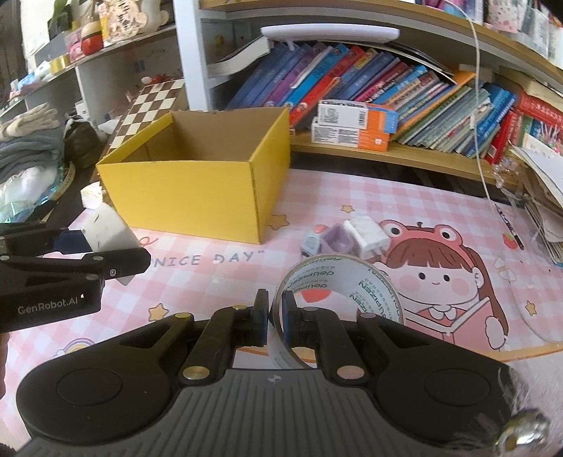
| z offset the spot at pixel <253, 221> from the spot at pixel <141, 375> | 26.4 centimetres |
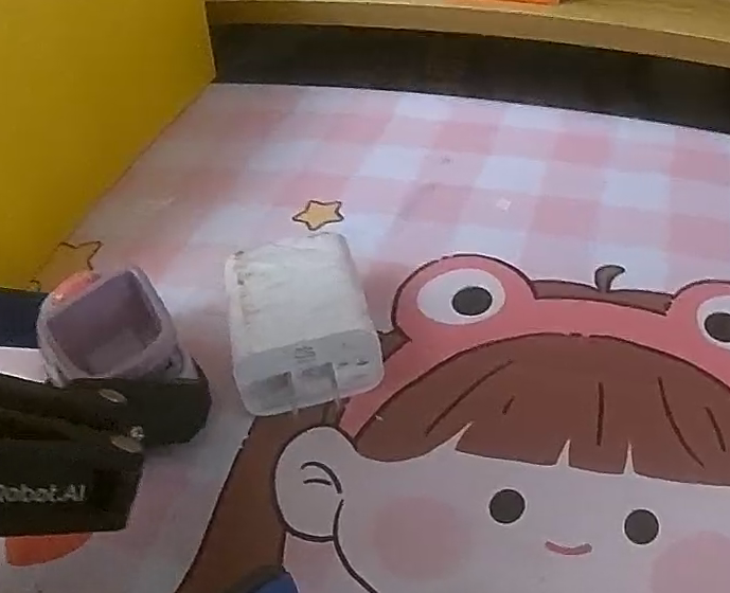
| z offset the spot at pixel <385, 370> from the spot at pixel <93, 483> | 10.1 centimetres |
